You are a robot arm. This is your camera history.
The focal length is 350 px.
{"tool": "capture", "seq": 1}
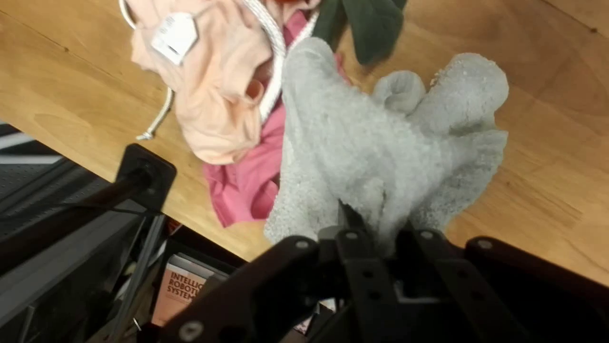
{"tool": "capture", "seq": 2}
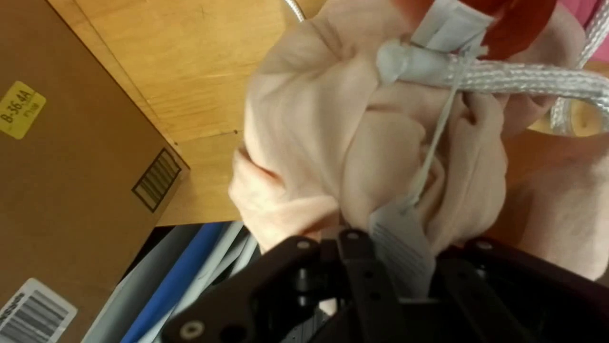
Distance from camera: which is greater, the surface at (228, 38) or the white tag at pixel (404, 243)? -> Farther: the surface at (228, 38)
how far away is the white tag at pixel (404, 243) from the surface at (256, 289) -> Around 2.1 in.
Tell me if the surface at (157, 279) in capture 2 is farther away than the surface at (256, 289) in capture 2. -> Yes
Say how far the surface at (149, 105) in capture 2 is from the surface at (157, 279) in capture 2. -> It's about 37.4 in.
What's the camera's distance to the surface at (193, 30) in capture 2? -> The depth is 13.0 in.
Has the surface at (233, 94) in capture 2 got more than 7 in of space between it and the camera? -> Yes
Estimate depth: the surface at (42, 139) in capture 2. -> Estimated at 11.9 in.
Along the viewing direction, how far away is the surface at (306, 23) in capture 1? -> About 15.0 in.
